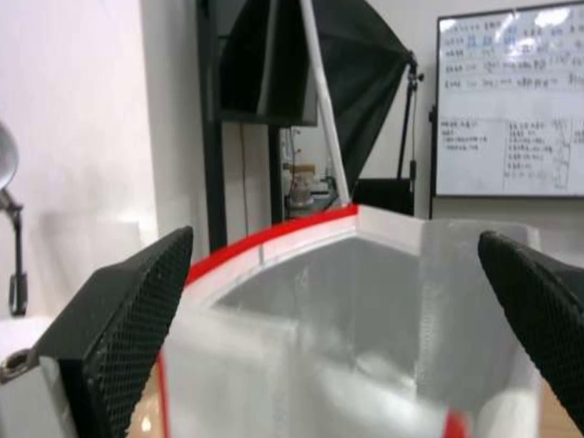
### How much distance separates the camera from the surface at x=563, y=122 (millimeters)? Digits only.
1989

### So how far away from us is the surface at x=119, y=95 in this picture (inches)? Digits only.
32.8

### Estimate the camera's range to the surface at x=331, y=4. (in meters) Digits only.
1.153

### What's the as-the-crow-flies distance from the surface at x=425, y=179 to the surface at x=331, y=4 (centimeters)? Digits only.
157.7

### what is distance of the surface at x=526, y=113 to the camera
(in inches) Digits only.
80.4

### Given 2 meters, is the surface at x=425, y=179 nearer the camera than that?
Nope.

